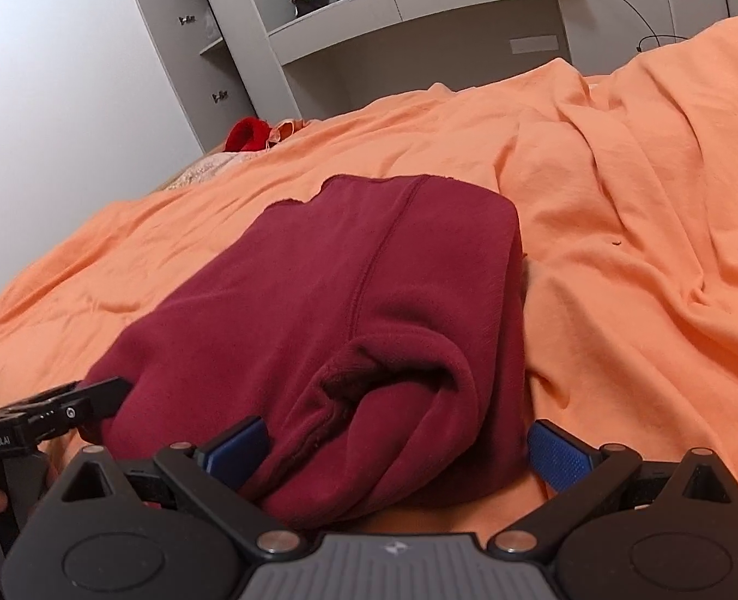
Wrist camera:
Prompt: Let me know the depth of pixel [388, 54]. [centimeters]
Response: Maybe 206.0 cm.

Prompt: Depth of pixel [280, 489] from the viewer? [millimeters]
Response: Its depth is about 123 mm.

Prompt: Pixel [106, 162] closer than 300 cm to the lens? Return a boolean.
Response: true

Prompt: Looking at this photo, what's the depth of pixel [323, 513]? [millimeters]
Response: Somewhere near 113 mm.

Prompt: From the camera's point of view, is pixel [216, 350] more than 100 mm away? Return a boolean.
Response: true

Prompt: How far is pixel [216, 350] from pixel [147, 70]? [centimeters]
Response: My estimate is 227.5 cm.

